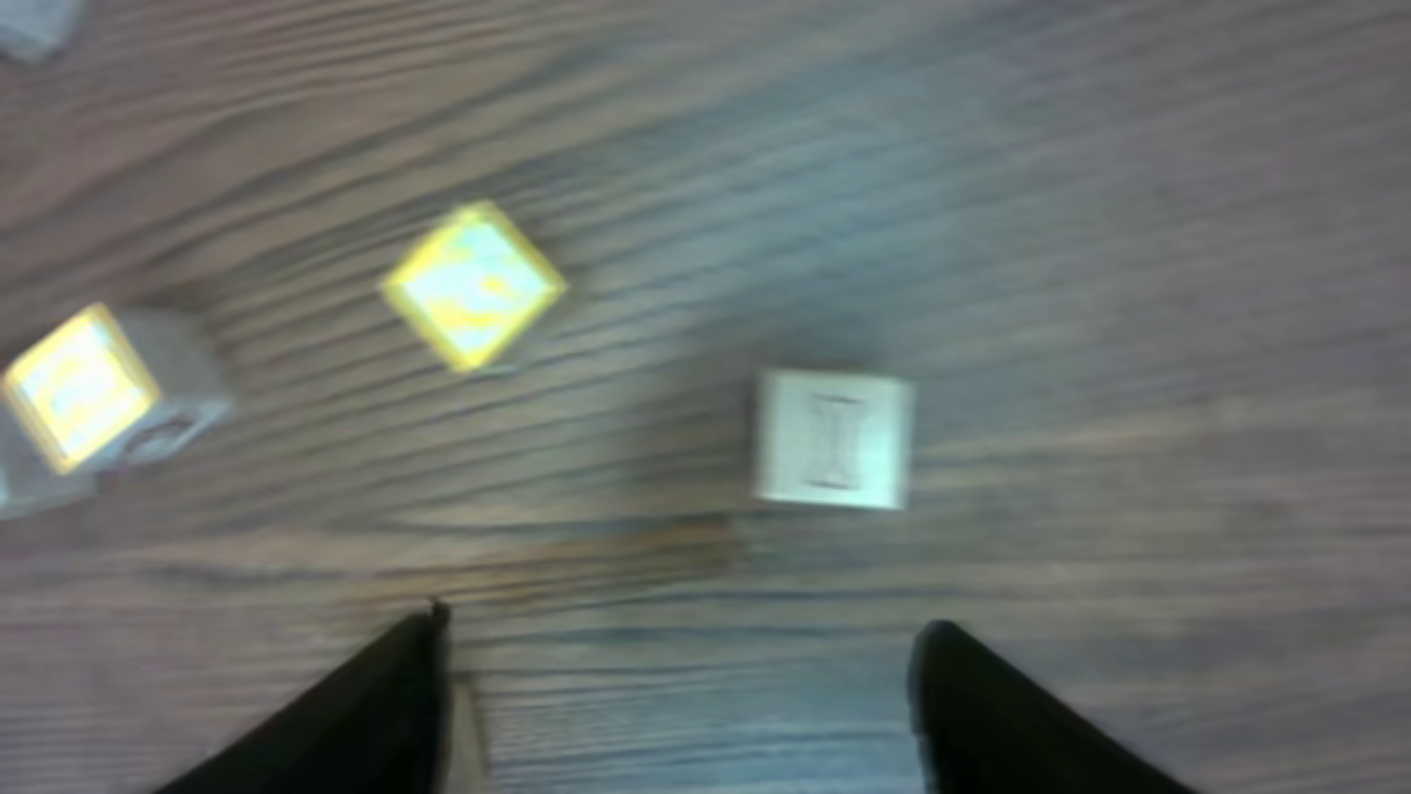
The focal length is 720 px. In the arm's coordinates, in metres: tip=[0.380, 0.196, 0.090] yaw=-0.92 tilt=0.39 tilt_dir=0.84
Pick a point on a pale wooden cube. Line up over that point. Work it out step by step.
Pale wooden cube: pixel (834, 415)
Going straight down, the gripper lands at: (727, 509)
Error right in the image ≈ 0.025 m
Error up in the image ≈ 0.028 m
Image right, in the arm's axes = (cos(yaw), sin(yaw)) = (cos(-0.92), sin(-0.92)) = (0.606, -0.796)
Image up, in the arm's axes = (-sin(yaw), cos(yaw)) = (0.796, 0.606)
Move = error right * image right + error up * image up = 0.025 * (0.606, -0.796) + 0.028 * (0.796, 0.606) = (0.037, -0.003) m
Target = tip + move = (0.380, 0.196) + (0.037, -0.003) = (0.417, 0.193) m
Distance to move = sqrt(0.037^2 + (-0.003)^2) = 0.037 m
Lined up before moving (within 0.02 m)? 0.037 >= 0.02, so no
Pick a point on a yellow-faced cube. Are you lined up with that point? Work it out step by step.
Yellow-faced cube: pixel (472, 287)
Going straight down, the gripper lands at: (727, 509)
Error right in the image ≈ -0.058 m
Error up in the image ≈ 0.056 m
Image right, in the arm's axes = (cos(yaw), sin(yaw)) = (cos(-0.92), sin(-0.92)) = (0.606, -0.796)
Image up, in the arm's axes = (-sin(yaw), cos(yaw)) = (0.796, 0.606)
Move = error right * image right + error up * image up = -0.058 * (0.606, -0.796) + 0.056 * (0.796, 0.606) = (0.009, 0.080) m
Target = tip + move = (0.380, 0.196) + (0.009, 0.080) = (0.389, 0.276) m
Distance to move = sqrt(0.009^2 + 0.080^2) = 0.081 m
Lined up (within 0.02 m)? 0.081 >= 0.02, so no
